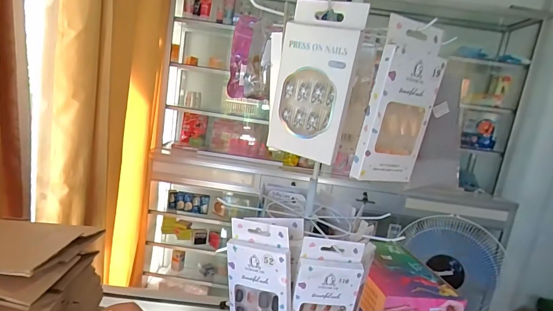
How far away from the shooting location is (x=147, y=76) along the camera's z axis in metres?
1.478

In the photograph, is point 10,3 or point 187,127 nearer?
point 10,3

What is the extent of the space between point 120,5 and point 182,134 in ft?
3.377

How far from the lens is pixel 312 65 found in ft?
1.051

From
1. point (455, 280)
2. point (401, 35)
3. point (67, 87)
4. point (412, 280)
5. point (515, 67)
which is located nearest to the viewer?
point (401, 35)

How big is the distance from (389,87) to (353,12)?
0.070 m

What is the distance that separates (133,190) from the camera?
5.076 feet

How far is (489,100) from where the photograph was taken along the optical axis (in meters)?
2.042

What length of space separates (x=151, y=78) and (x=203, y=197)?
2.205 feet

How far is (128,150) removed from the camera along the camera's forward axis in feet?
4.735

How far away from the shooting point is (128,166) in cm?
147.2

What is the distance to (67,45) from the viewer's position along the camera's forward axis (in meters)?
1.001

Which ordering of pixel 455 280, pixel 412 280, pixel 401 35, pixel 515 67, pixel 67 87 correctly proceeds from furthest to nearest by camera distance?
pixel 515 67 > pixel 455 280 > pixel 67 87 > pixel 412 280 > pixel 401 35

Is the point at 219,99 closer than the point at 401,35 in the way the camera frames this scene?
No

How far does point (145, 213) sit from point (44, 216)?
0.632 metres

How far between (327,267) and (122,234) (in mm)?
1399

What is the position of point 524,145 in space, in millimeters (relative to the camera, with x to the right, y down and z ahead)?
(1440, -54, 2166)

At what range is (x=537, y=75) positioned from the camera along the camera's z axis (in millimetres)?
2150

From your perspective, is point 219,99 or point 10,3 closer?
point 10,3

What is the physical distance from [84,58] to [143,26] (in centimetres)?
41.0

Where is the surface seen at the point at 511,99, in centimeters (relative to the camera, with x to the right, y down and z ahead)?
(128.0, -30.4, 203.7)

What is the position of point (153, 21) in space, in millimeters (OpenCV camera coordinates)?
(-511, -551, 1449)

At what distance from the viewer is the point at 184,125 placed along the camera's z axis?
2.115m
